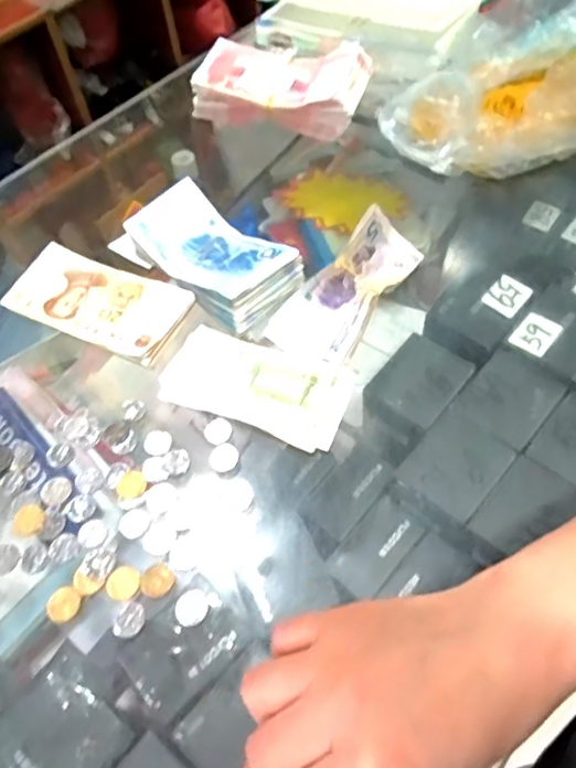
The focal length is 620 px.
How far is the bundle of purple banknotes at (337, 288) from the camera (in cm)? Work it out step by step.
Endpoints: (392, 224), (279, 349)
Physical span ~ 12.9 cm
Apparent span = sqrt((392 - 279)**2 + (349 - 224)**2) = 169 px
Distance from the camera = focal length * physical span / apparent span = 620 * 12.9 / 169 = 47.3 cm
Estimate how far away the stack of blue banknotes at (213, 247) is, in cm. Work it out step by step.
Endpoints: (156, 197), (282, 304)
Physical span ~ 13.3 cm
Apparent span = sqrt((282 - 156)**2 + (304 - 197)**2) = 165 px
Distance from the camera = focal length * physical span / apparent span = 620 * 13.3 / 165 = 50.0 cm
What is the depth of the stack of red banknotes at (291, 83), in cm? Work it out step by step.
Endpoints: (191, 84), (366, 88)
Physical span ~ 17.5 cm
Apparent span = sqrt((366 - 191)**2 + (88 - 84)**2) = 175 px
Distance from the camera = focal length * physical span / apparent span = 620 * 17.5 / 175 = 62.0 cm
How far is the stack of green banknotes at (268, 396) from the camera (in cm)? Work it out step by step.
Endpoints: (174, 355), (343, 415)
Physical span ~ 12.8 cm
Apparent span = sqrt((343 - 174)**2 + (415 - 355)**2) = 179 px
Distance from the camera = focal length * physical span / apparent span = 620 * 12.8 / 179 = 44.3 cm
